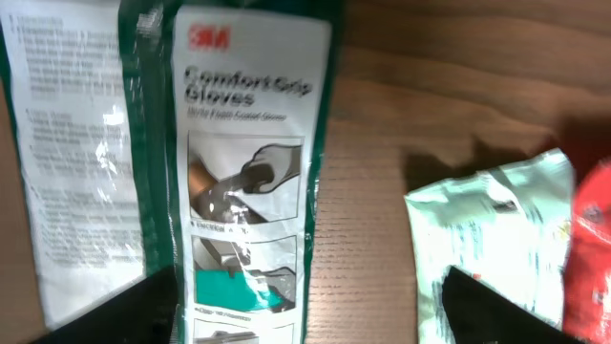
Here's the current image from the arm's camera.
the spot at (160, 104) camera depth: 0.137 m
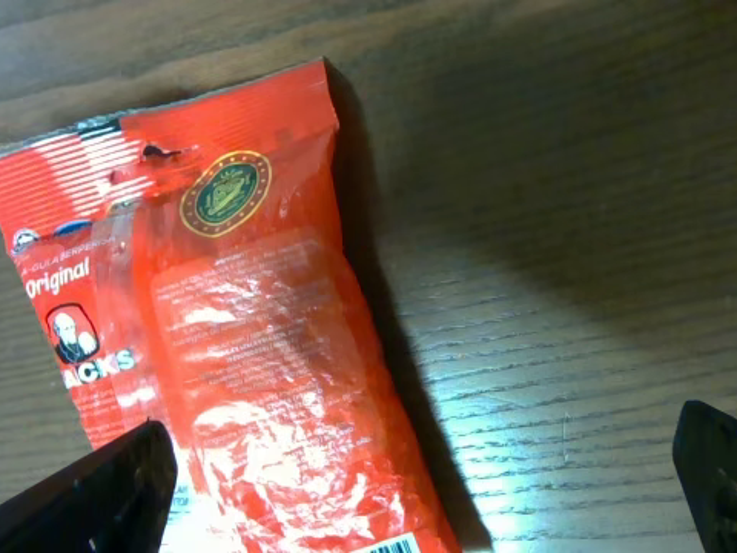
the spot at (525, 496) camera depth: 0.143 m
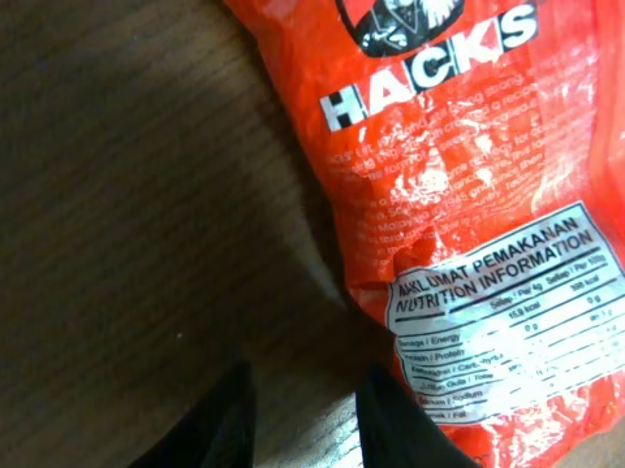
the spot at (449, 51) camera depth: 0.066 m
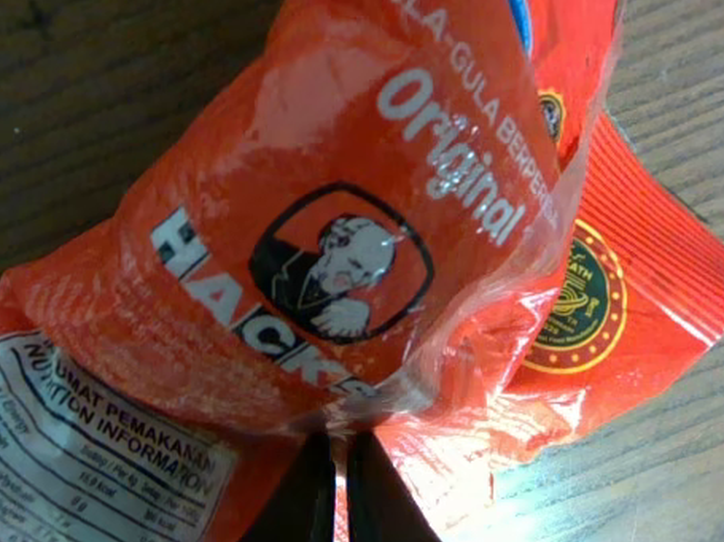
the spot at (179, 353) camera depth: 0.066 m
